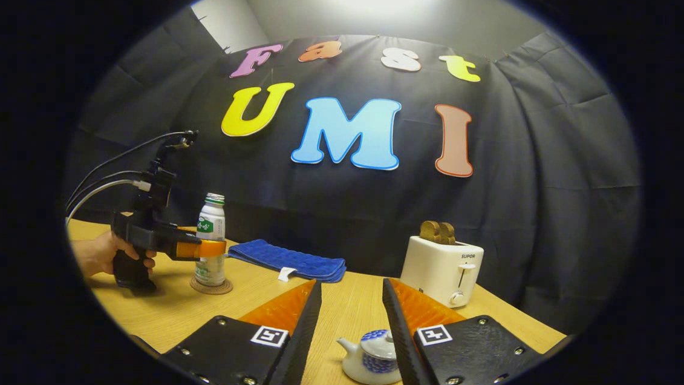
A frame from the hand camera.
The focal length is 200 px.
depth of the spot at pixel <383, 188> 554 millimetres
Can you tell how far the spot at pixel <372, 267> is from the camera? 530 millimetres
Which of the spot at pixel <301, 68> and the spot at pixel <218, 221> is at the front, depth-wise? The spot at pixel <218, 221>
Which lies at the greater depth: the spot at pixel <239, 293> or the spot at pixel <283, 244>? The spot at pixel <283, 244>
